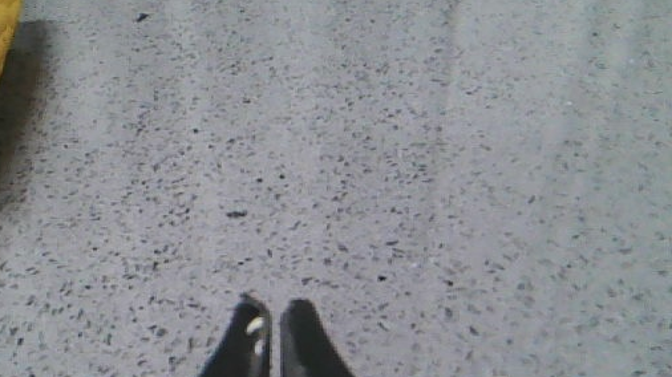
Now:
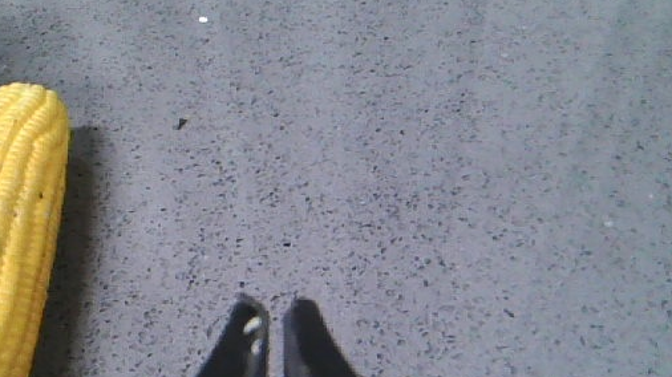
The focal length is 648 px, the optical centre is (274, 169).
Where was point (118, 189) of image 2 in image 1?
[69, 63]
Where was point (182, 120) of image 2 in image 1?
[143, 14]
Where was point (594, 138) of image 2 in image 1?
[570, 22]
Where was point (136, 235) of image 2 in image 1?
[83, 96]
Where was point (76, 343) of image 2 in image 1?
[5, 178]
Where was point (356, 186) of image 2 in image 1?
[323, 59]
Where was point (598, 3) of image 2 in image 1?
out of view
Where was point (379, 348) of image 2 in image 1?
[343, 176]
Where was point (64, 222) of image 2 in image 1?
[6, 88]
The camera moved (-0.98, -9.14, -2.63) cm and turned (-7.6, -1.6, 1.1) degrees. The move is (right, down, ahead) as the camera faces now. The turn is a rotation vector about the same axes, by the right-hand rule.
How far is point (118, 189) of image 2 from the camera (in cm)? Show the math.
Same point in image 1: (69, 63)
Lens distortion: small
Corrected for the turn = (69, 63) rotated by (7.6, 1.6, -1.1) degrees = (80, -22)
Shift in y = -22 - 189 = -211 px
Pixels from centre = -22 - 169 = -191 px
Depth = (focal length × move down - pixels from centre × move ahead) / shift = (648 × (-9.14) - (-191) × (-2.63)) / (-211) = (-5922.72 - 502.33) / (-211) = -6425.05 / (-211) = 30.5 cm
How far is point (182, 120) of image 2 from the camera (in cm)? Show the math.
Same point in image 1: (143, 14)
Lens distortion: small
Corrected for the turn = (143, 14) rotated by (7.6, 1.6, -1.1) degrees = (153, -77)
Shift in y = -77 - 120 = -197 px
Pixels from centre = -77 - 169 = -246 px
Depth = (focal length × move down - pixels from centre × move ahead) / shift = (648 × (-9.14) - (-246) × (-2.63)) / (-197) = (-5922.72 - 646.98) / (-197) = -6569.7 / (-197) = 33.3 cm
